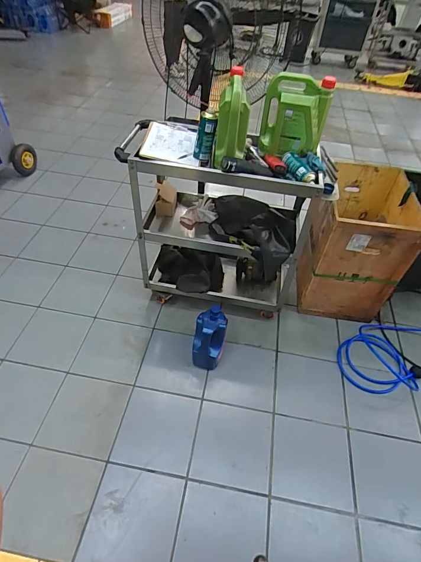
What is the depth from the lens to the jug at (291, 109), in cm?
124.3
